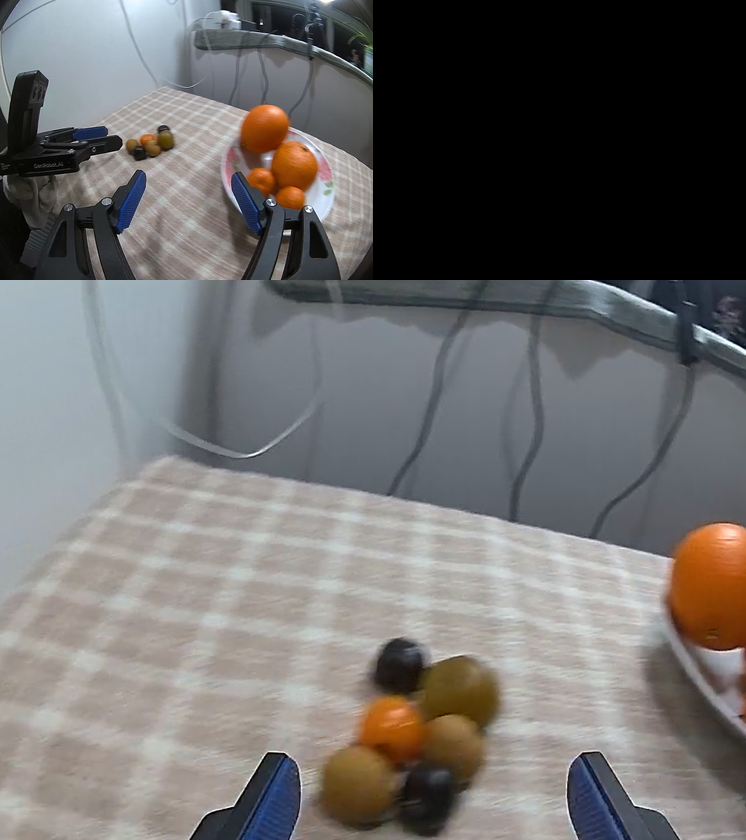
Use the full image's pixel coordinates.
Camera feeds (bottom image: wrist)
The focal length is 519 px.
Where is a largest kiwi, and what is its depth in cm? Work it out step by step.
Pixel: (459, 691)
Edges: (422, 682), (500, 699)
Apparent span = sqrt((500 - 422)^2 + (699 - 682)^2) = 80 px
Physical span: about 3.3 cm
Depth = focal length * physical span / apparent span = 519 * 3.3 / 80 = 21.4 cm
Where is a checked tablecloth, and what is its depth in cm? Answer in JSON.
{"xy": [124, 658], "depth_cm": 19.9}
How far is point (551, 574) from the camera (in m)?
0.332
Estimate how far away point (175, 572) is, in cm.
25.0
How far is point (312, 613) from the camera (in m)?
0.252
